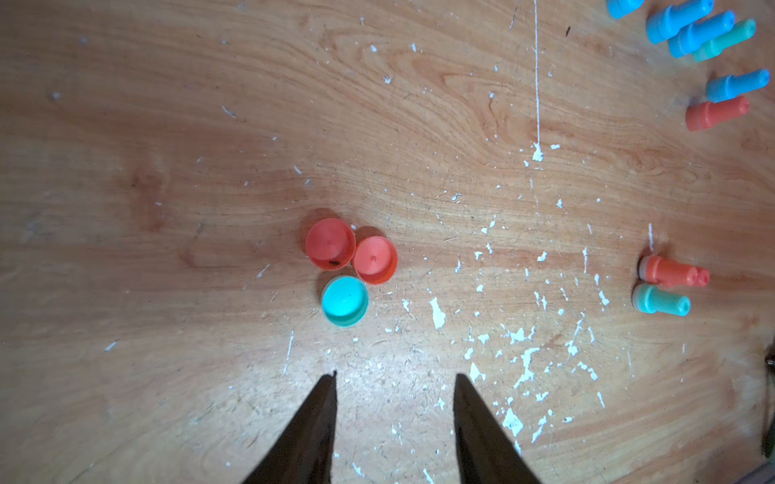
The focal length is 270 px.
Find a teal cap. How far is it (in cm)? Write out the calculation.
Location: (344, 301)
Endpoints: (323, 294), (367, 309)
Apparent size = √((367 - 323)² + (309 - 294)²) = 46 px
Real size ≈ 2.7 cm
Depth = focal length · real size / apparent size = 270 · 2.7 / 46 = 15.8 cm
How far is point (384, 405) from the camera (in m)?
0.169
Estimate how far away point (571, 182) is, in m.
0.228
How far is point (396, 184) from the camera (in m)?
0.168
